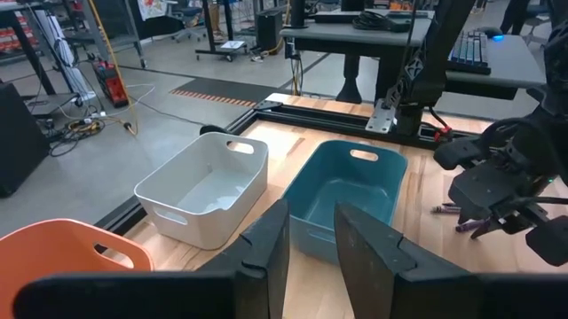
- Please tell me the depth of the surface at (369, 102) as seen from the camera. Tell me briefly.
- Approximately 279 centimeters.
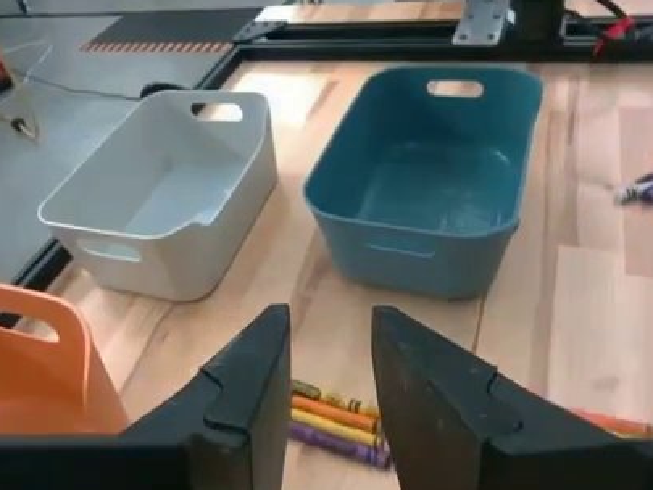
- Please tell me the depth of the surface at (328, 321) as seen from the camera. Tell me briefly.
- Approximately 38 centimeters.
